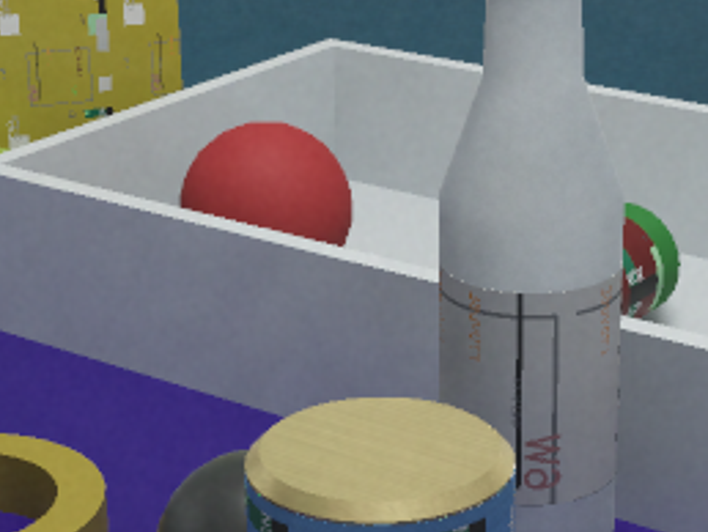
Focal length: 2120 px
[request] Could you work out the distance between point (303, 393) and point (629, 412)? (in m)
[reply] Somewhere around 0.153 meters.
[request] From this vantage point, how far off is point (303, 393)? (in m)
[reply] Around 0.848 meters.
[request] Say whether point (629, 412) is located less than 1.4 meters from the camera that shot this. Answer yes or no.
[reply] Yes
